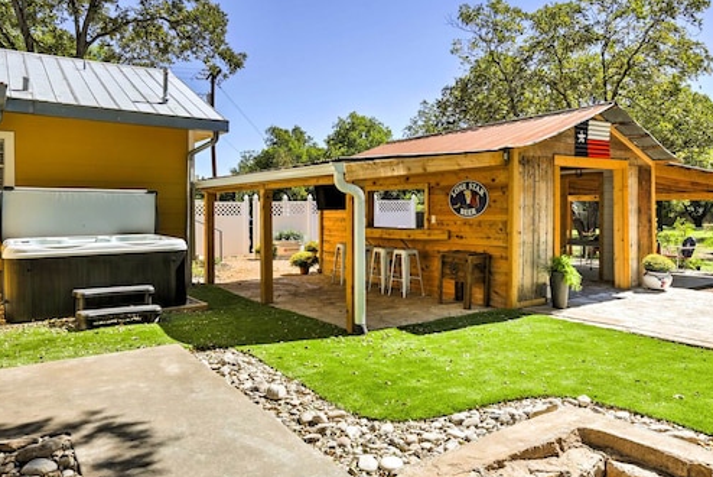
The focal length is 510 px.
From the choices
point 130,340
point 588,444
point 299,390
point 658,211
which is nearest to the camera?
point 588,444

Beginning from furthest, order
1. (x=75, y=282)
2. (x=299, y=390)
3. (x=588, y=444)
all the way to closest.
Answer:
1. (x=75, y=282)
2. (x=299, y=390)
3. (x=588, y=444)

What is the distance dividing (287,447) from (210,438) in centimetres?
49

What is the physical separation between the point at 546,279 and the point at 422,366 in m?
3.85

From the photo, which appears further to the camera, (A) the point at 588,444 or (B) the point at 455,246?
(B) the point at 455,246

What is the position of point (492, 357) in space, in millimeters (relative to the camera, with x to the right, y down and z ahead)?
(1312, 1141, 4834)

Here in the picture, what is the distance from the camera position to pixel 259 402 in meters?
3.87

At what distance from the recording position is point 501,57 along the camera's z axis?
19379mm

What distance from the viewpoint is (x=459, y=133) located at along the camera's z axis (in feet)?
34.3

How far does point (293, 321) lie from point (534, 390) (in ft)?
11.7

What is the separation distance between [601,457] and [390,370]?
200cm

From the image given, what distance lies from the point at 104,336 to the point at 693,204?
32.1 m

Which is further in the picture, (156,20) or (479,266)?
(156,20)

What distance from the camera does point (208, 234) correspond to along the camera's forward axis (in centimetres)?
991

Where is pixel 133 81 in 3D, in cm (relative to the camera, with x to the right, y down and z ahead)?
(-410, -290, 975)

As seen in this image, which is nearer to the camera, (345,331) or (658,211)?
(345,331)

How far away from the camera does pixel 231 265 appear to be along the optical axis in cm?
1373

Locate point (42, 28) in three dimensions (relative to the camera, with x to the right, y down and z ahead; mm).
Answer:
(-10594, -7136, 18073)

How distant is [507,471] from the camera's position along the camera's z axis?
8.41ft

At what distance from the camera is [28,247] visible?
258 inches

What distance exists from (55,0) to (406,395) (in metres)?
19.3

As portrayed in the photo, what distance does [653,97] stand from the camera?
18080mm

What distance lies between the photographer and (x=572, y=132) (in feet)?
25.4
